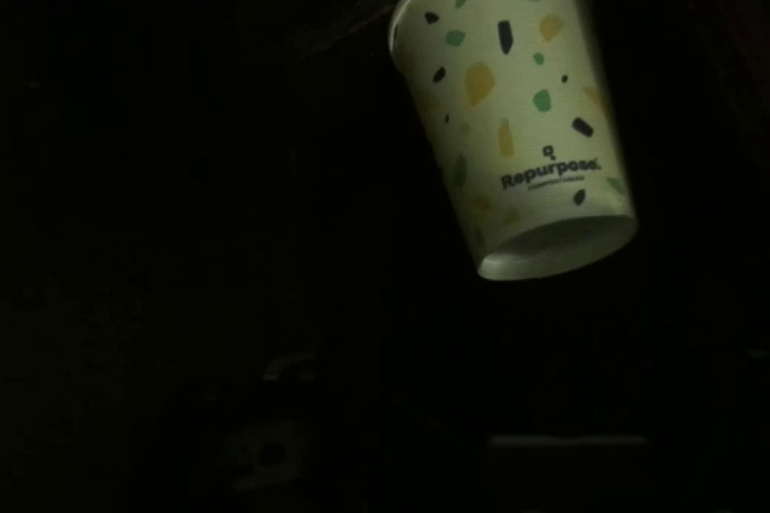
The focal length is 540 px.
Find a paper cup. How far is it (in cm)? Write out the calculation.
Location: (494, 51)
Edge pixels: (429, 138), (607, 102)
Span in pixels = sqrt((607 - 429)^2 + (138 - 102)^2) = 182 px
Actual span: about 6.7 cm
Depth = focal length * actual span / span in pixels = 540 * 6.7 / 182 = 19.9 cm
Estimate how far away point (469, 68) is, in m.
0.204
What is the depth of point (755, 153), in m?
0.157
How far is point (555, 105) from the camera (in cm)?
19.2
